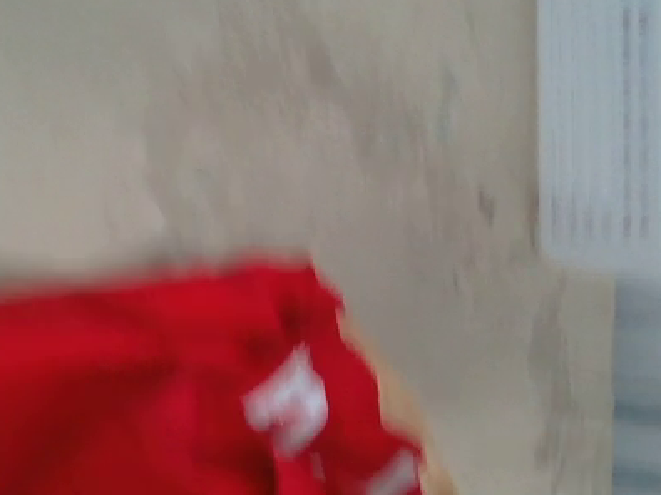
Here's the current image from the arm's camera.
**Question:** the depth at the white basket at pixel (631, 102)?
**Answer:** 490 millimeters

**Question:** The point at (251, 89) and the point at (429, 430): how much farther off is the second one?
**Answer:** 112 millimeters

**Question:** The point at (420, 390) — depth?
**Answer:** 408 millimeters

